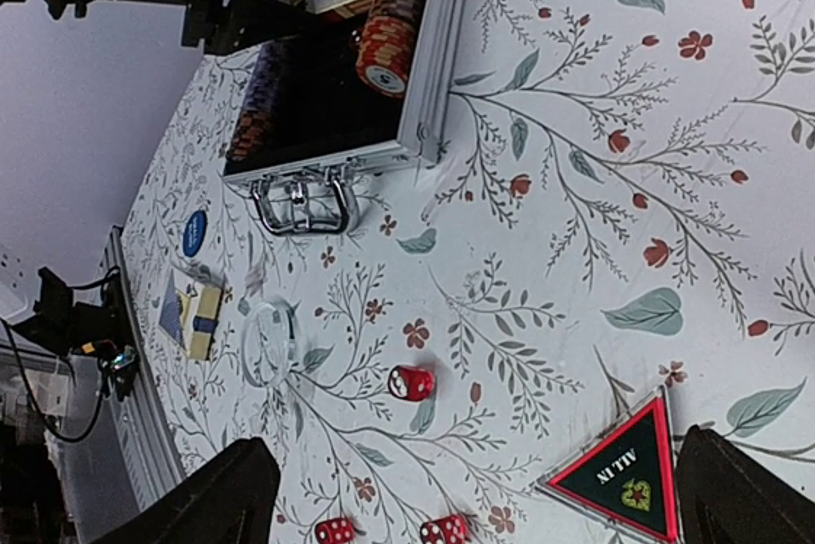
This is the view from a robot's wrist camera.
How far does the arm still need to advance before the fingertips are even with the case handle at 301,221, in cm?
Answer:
23 cm ahead.
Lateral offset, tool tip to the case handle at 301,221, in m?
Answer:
0.11 m left, approximately.
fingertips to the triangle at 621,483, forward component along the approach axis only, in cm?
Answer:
5 cm.
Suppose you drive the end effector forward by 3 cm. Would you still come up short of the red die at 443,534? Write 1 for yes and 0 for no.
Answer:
1
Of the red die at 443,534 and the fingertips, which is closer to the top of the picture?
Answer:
The fingertips are closer to the top edge than the red die at 443,534.
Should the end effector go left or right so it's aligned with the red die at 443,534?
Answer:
That's left.
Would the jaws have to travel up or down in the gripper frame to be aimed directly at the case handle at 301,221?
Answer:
Move down.
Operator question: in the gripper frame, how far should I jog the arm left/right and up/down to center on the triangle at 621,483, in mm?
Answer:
Move the gripper 60 mm right and 81 mm down.
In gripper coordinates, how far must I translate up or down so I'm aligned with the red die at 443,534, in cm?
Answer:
For the arm to point straight at the red die at 443,534, its up/down shift in the gripper frame is 13 cm down.
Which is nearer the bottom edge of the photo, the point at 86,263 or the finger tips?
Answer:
The finger tips are closer to the bottom edge than the point at 86,263.
